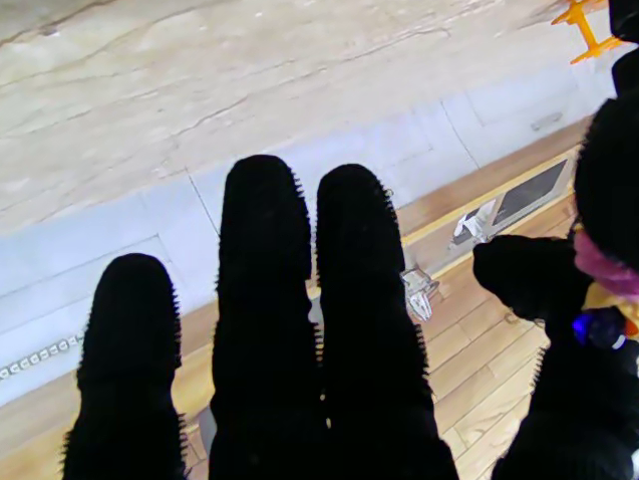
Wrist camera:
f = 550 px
**please estimate depth for the surface at (306, 132)
No need to be exact.**
around 21in

**Work out how far the surface at (416, 424) is from the surface at (306, 132). No need to be exact.**
around 17in

**Give me the range from the camera to the surface at (416, 424). No need to be exact.**
around 4in

**Roughly how far is the surface at (475, 40) from the surface at (539, 10) in the actual scene? No need to be exact.**
around 2in

**The surface at (536, 95) closer than the surface at (539, 10)?**
no

